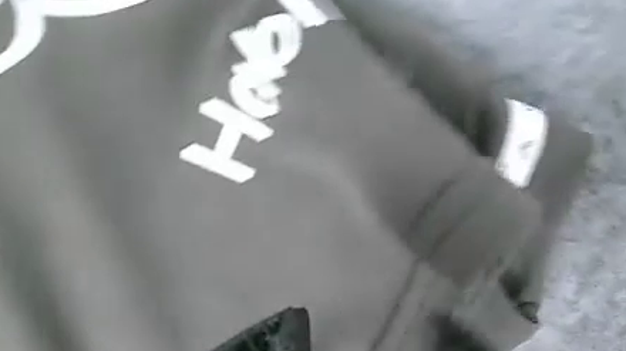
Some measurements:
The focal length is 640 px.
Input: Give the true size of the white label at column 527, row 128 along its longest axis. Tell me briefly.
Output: The estimate for the length of the white label at column 527, row 128 is 22 millimeters.
